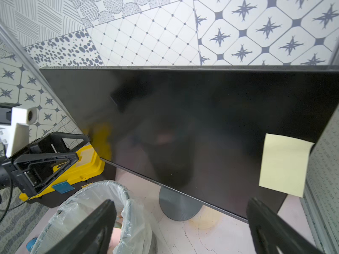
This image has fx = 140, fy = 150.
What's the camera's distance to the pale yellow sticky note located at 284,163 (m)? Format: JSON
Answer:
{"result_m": 0.186}
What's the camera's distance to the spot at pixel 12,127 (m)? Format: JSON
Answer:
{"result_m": 0.275}
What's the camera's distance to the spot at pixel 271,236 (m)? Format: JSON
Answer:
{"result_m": 0.068}
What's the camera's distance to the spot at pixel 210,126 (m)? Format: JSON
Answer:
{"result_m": 0.231}
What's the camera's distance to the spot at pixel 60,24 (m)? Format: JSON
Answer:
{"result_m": 0.578}
